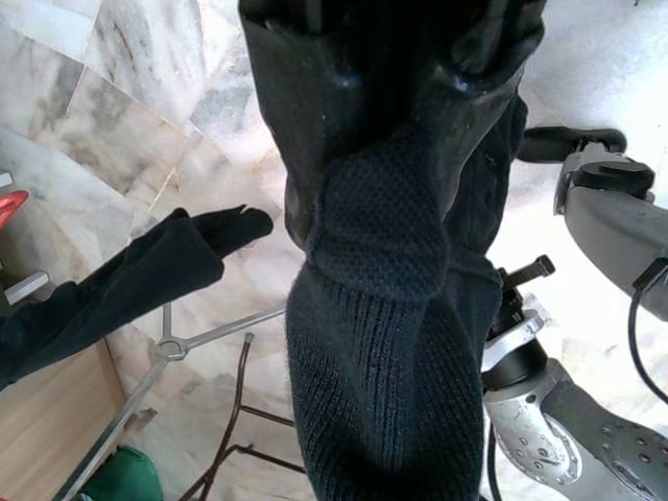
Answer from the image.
Input: Estimate the camera's range to the spot at 165,31.
Output: The photo places the spot at 165,31 at a depth of 91.3 centimeters.
Input: Is distance camera to the spot at 229,329 smaller than 50 centimeters? (yes/no)
Output: no
Input: Quick one: the spot at 61,91 nearer the lens than the spot at 635,241? (yes/no)
Output: no
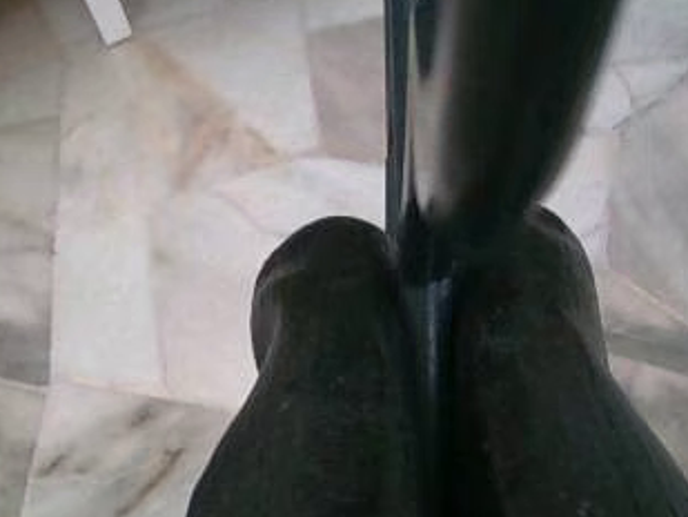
Input: Estimate the camera's range to the spot at 479,47.
Output: The photo places the spot at 479,47 at a depth of 6.8 centimeters.
Input: Is distance camera to the spot at 566,119 smaller than 6 centimeters? (yes/no)
Output: no
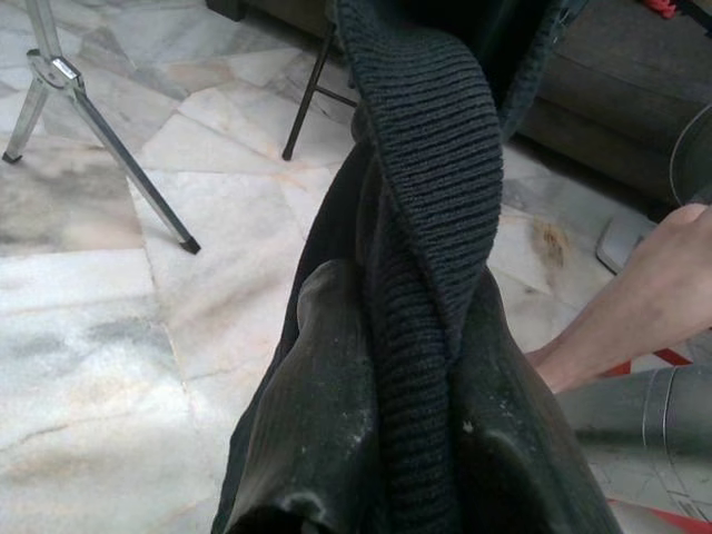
Input: Estimate the camera's range to the spot at 13,366.
Output: The photo places the spot at 13,366 at a depth of 68.8 centimeters.
Input: Is distance camera to the spot at 155,131 smaller than 200 centimeters? (yes/no)
Output: yes
